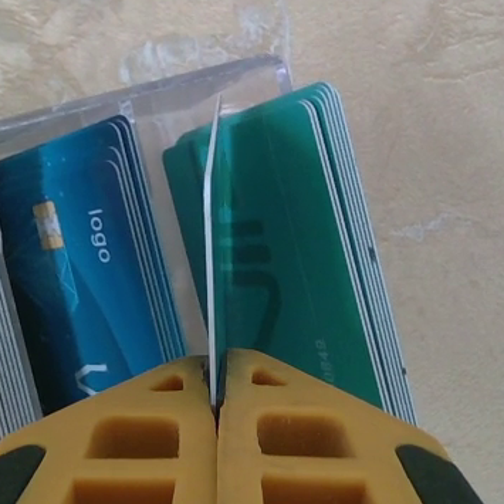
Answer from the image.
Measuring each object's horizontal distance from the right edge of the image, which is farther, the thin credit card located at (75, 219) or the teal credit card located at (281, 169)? the thin credit card
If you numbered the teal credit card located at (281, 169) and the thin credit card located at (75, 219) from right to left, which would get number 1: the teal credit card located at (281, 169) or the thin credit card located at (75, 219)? the teal credit card
